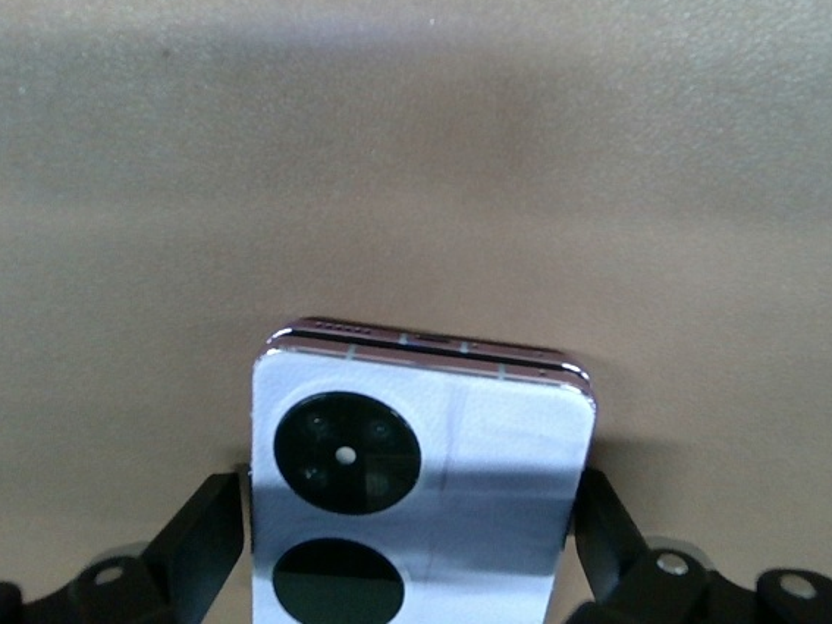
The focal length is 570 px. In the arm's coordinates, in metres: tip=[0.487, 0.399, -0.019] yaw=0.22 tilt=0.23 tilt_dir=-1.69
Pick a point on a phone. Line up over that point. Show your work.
Phone: pixel (418, 458)
Going straight down, the gripper lands at: (409, 480)
Gap right in the picture ~ 0.007 m
Gap up in the picture ~ 0.029 m
Picture right, in the arm's axes = (cos(yaw), sin(yaw)) = (cos(0.22), sin(0.22)) = (0.976, 0.218)
Picture up, in the arm's axes = (-sin(yaw), cos(yaw)) = (-0.218, 0.976)
Move = gap right * picture right + gap up * picture up = 0.007 * (0.976, 0.218) + 0.029 * (-0.218, 0.976) = (0.001, 0.030) m
Target = tip + move = (0.487, 0.399) + (0.001, 0.030) = (0.488, 0.429) m
Distance to move = sqrt(0.001**2 + 0.030**2) = 0.030 m
Lined up before the move (within 0.02 m)? 0.030 >= 0.02, so no
